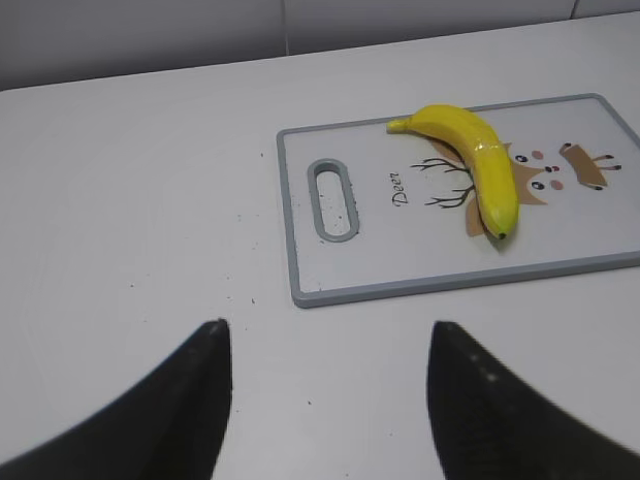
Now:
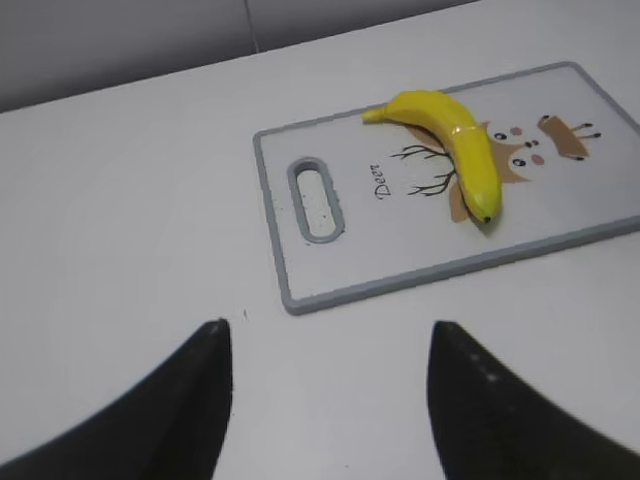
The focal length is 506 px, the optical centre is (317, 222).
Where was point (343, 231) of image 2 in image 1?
[357, 233]
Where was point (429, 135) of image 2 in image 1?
[451, 150]
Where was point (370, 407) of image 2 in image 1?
[369, 406]
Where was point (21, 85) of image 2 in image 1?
[55, 61]
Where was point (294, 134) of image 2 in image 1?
[318, 136]
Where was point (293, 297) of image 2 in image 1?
[302, 291]
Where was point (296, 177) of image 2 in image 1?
[316, 176]
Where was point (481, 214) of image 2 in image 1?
[497, 230]
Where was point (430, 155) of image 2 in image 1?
[450, 169]
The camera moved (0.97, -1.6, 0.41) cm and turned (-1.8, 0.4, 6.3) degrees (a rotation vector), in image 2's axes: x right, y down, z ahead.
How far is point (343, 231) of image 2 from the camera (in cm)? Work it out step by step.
Same point in image 1: (357, 233)
Lens distortion: small
With the camera's turn undone = (357, 233) rotated by (1.8, -0.4, -6.3) degrees = (354, 213)
Parallax in y = 213 − 231 = -18 px
Pixels from centre = 213 − 222 = -9 px
Depth = (focal length × move down − pixels from centre × move ahead) / parallax = (506 × (-1.6) − (-9) × 0.41) / (-18) = (-809.6 − (-3.69)) / (-18) = -805.91 / (-18) = 44.8 cm
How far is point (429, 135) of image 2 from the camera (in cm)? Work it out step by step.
Same point in image 1: (451, 150)
Lens distortion: small
With the camera's turn undone = (451, 150) rotated by (1.8, -0.4, -6.3) degrees = (438, 120)
Parallax in y = 120 − 135 = -15 px
Pixels from centre = 120 − 222 = -102 px
Depth = (focal length × move down − pixels from centre × move ahead) / parallax = (506 × (-1.6) − (-102) × 0.41) / (-15) = (-809.6 − (-41.82)) / (-15) = -767.78 / (-15) = 51.2 cm
